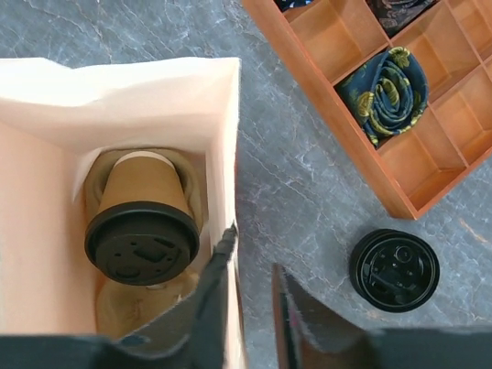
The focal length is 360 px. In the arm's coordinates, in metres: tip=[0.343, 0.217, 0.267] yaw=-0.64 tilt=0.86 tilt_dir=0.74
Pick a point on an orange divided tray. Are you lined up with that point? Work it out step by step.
Orange divided tray: at (479, 75)
Where the gripper would land, going straight down: (201, 234)
Offset right in the picture: about 0.317 m
Offset up in the picture: about 0.182 m
Picture right, in the arm's axes = (cos(yaw), sin(yaw)) = (cos(-0.64), sin(-0.64)) = (0.802, -0.597)
Picture up, in the arm's axes = (-sin(yaw), cos(yaw)) = (0.597, 0.802)
Move = offset right * picture right + offset up * picture up = 0.317 * (0.802, -0.597) + 0.182 * (0.597, 0.802) = (0.363, -0.043) m
Goal = tip + move = (0.343, 0.217) + (0.363, -0.043) = (0.706, 0.174) m
Length of the move = sqrt(0.363^2 + (-0.043)^2) = 0.366 m
Lined up (within 0.02 m)? 0.366 >= 0.02, so no
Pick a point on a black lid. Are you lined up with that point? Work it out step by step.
Black lid: at (394, 265)
Where the gripper would land, going straight down: (201, 234)
Offset right in the picture: about 0.214 m
Offset up in the picture: about -0.036 m
Picture right, in the arm's axes = (cos(yaw), sin(yaw)) = (cos(-0.64), sin(-0.64)) = (0.802, -0.597)
Picture up, in the arm's axes = (-sin(yaw), cos(yaw)) = (0.597, 0.802)
Move = offset right * picture right + offset up * picture up = 0.214 * (0.802, -0.597) + (-0.036) * (0.597, 0.802) = (0.150, -0.157) m
Goal = tip + move = (0.343, 0.217) + (0.150, -0.157) = (0.493, 0.060) m
Length of the move = sqrt(0.150^2 + (-0.157)^2) = 0.217 m
Lined up (within 0.02 m)? 0.217 >= 0.02, so no
